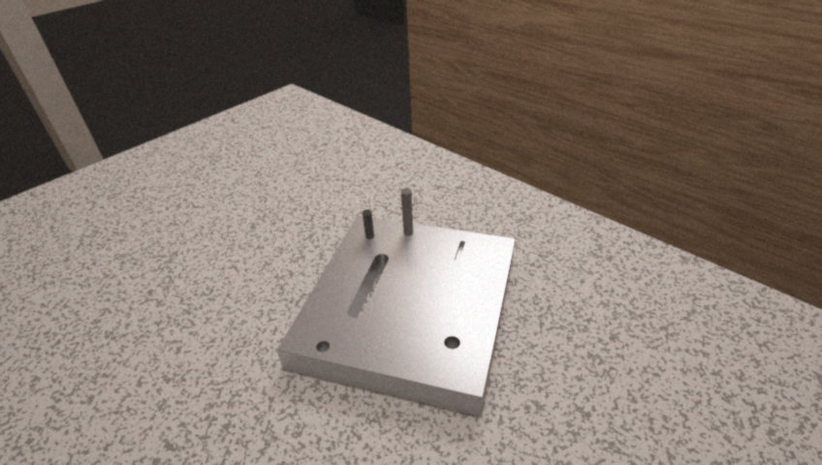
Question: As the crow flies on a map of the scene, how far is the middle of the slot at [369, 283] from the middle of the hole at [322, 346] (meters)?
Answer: 0.071

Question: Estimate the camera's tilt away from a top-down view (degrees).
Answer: 50

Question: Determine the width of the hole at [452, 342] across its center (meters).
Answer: 0.013

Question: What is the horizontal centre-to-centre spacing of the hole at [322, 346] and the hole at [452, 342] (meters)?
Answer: 0.097

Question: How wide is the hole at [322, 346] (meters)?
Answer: 0.010

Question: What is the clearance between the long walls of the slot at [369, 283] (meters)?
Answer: 0.013

